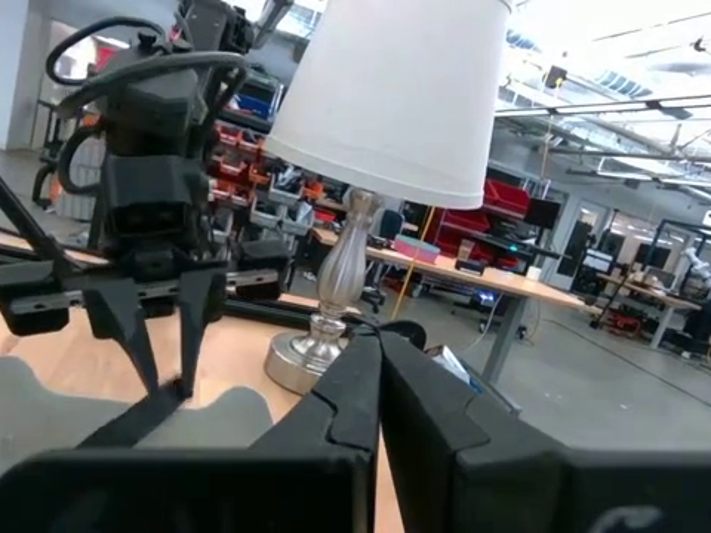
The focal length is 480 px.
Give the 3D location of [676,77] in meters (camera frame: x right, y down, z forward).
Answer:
(2.822, -1.666, 4.367)

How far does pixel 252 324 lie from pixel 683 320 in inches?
210.25

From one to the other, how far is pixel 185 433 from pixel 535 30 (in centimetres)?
485.8

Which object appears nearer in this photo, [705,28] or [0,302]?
[0,302]

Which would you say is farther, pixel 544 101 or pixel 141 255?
pixel 544 101

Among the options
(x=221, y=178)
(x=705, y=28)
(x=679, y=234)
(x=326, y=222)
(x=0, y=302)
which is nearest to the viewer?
(x=0, y=302)

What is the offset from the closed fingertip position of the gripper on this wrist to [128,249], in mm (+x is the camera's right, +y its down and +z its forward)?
(-149, -30, 188)

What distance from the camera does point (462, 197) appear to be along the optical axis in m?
0.455

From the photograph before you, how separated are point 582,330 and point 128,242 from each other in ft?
16.900

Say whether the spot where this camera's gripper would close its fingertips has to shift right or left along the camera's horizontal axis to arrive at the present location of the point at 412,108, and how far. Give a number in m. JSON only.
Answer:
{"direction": "right", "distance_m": 0.045}

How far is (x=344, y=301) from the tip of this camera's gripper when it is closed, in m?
0.433

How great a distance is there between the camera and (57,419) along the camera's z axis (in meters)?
0.306

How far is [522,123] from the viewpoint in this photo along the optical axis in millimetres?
4919

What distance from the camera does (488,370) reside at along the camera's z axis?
267.3cm

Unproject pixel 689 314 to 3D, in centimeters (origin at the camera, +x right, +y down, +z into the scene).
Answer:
(322.4, 46.6, 479.5)

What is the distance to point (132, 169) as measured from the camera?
28.3 centimetres

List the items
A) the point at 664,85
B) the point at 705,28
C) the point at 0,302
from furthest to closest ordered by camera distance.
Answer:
the point at 664,85
the point at 705,28
the point at 0,302

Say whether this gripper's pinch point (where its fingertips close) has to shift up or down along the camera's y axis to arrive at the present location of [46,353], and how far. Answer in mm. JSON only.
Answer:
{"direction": "down", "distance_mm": 64}

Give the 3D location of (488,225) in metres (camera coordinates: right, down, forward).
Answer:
(1.008, -0.311, 3.736)

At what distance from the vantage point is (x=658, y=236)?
484.0 cm

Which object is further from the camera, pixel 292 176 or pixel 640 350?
pixel 640 350

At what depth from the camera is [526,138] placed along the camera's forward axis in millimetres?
4934

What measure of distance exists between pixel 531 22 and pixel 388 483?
4.734 meters

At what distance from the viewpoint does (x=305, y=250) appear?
2.107 meters

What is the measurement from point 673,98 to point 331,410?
5386 millimetres

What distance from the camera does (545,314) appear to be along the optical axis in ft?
15.662

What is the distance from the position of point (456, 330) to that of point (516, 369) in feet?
1.455
